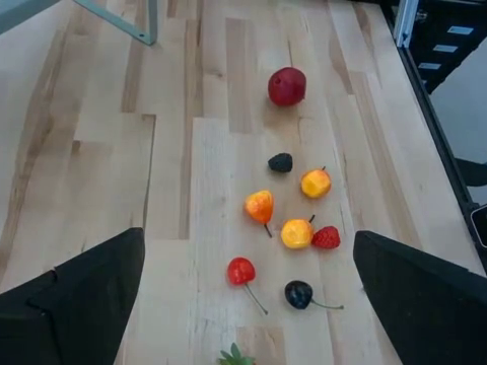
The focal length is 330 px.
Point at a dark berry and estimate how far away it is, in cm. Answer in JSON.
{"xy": [280, 163], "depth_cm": 36.2}
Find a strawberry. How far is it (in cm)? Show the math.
Position in the image: (325, 239)
Edges: (312, 237), (339, 237)
Size in the image = 339 - 312 = 27 px
Actual size ≈ 2.5 cm
Distance = focal length * actual size / size in the image = 330 * 2.5 / 27 = 30.6 cm
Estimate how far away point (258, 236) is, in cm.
33.5
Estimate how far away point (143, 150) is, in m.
0.366
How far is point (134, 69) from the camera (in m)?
0.421
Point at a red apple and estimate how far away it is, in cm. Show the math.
Position in the image: (286, 84)
Edges: (287, 67), (287, 105)
Size in the image = 105 - 67 = 38 px
Actual size ≈ 4.5 cm
Distance = focal length * actual size / size in the image = 330 * 4.5 / 38 = 39.1 cm
